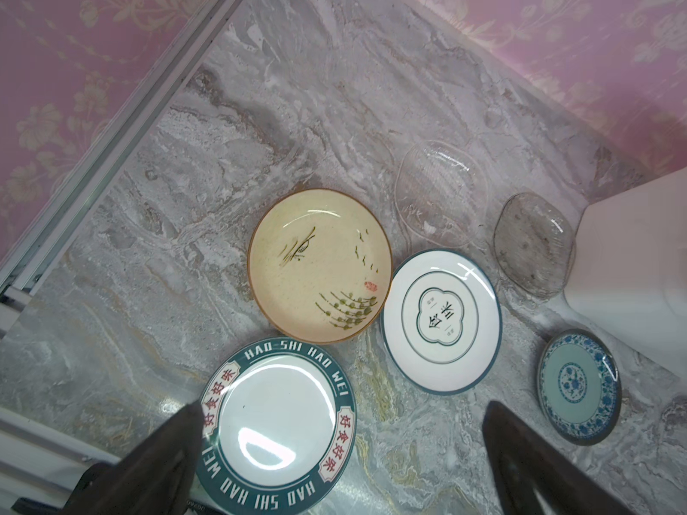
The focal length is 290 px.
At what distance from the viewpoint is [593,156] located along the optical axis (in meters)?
0.522

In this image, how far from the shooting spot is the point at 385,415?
377 millimetres

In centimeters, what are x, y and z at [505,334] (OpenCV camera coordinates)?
(24.1, 10.7, 43.3)

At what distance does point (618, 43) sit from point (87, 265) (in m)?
0.773

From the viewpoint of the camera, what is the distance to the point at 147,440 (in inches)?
3.00

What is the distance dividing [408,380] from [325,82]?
0.405 metres

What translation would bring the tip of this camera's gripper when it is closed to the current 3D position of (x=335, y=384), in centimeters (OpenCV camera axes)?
(-0.9, 9.6, 26.2)

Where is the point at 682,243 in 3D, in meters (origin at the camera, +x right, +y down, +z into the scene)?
(0.386, -0.015, 0.330)

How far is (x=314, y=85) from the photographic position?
1.370ft

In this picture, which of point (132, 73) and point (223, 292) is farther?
point (132, 73)

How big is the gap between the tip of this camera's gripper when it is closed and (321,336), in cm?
25.5

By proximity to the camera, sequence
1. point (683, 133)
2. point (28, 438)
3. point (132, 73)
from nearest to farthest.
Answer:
point (28, 438), point (132, 73), point (683, 133)

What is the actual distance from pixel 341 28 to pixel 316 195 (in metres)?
0.269

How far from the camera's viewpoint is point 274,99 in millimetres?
401

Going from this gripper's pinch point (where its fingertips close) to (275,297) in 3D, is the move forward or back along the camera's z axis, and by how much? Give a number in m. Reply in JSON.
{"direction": "forward", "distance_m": 0.260}

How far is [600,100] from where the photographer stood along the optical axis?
0.508m

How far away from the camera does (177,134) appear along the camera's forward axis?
1.196 feet

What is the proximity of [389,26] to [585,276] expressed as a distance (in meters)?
0.475

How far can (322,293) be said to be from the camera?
374 mm

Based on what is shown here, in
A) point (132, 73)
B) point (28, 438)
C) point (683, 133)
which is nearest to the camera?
point (28, 438)

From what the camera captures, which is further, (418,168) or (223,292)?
(418,168)

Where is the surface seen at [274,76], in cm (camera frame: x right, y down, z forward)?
(-9.8, -24.0, 40.5)

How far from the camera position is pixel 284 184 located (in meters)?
0.388

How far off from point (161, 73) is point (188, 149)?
115mm

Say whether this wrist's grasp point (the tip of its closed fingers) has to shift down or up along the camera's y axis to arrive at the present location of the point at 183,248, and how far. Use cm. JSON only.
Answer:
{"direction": "up", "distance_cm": 6.0}

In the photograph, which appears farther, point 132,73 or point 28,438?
point 132,73

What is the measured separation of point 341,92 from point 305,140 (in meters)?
0.094
